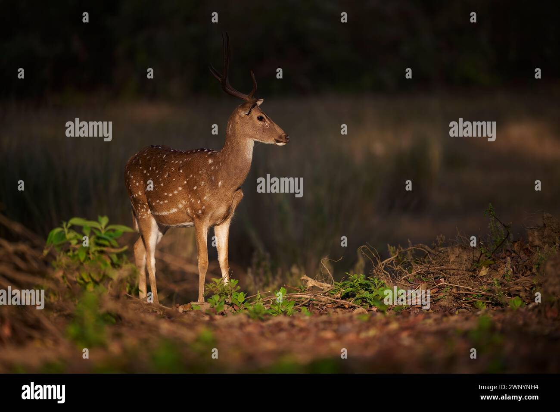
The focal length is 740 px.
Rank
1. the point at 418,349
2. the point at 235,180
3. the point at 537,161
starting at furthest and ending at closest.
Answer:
1. the point at 537,161
2. the point at 235,180
3. the point at 418,349

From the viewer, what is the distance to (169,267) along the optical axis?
32.9ft

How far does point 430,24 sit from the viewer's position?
29.5m

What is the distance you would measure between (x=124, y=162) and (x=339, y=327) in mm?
6760

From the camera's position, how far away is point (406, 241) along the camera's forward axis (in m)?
13.1

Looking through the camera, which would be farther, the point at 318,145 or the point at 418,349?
the point at 318,145

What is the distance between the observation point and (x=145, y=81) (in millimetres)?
24641

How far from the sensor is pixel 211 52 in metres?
27.5

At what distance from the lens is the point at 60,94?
20.4m

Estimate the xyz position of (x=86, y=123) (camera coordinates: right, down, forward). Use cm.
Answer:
(-262, -112, 1007)

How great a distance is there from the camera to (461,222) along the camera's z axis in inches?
618

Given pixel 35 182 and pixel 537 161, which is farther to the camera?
pixel 537 161

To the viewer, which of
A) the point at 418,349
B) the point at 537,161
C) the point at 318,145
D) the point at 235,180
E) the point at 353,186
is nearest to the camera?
the point at 418,349

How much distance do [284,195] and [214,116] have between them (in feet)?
28.1

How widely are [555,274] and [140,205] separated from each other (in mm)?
4454

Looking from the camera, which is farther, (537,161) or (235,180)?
(537,161)

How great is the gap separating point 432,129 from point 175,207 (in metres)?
11.7

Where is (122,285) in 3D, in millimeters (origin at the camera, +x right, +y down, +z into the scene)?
(-1468, 741, 6930)

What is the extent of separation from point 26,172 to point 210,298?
16.9 ft

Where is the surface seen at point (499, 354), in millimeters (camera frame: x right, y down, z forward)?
(1310, 888, 4445)

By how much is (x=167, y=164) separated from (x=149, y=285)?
2.00 meters

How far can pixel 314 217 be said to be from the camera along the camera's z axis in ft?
37.0

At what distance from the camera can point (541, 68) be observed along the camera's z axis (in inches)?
972
